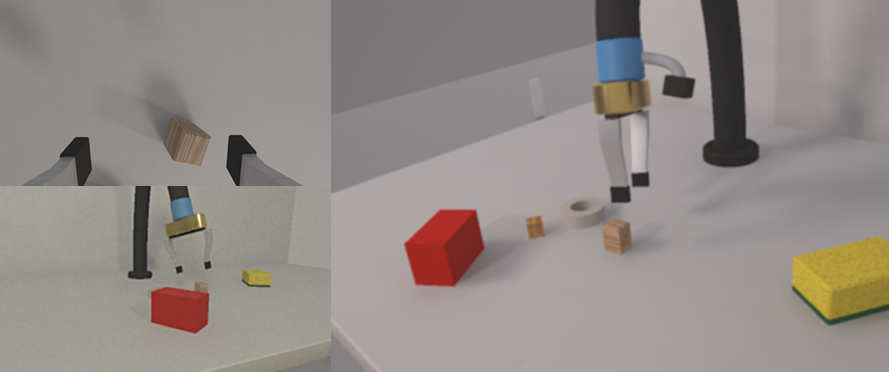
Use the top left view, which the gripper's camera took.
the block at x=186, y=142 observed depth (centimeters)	15.4
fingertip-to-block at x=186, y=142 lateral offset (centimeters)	2.0 to the right
